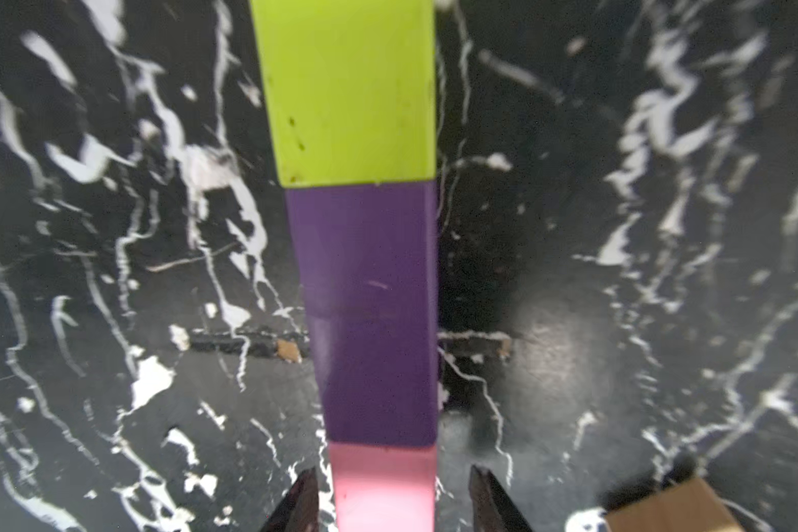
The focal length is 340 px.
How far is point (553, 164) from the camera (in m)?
0.07
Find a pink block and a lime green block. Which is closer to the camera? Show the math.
Pink block: pixel (383, 478), depth ≈ 8.9 cm
Lime green block: pixel (342, 34), depth ≈ 5.5 cm
Depths: 5.5 < 8.9
Closer: lime green block
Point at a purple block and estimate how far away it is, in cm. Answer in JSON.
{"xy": [363, 230], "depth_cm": 6.6}
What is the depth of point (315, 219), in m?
0.07
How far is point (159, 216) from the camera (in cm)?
8.8
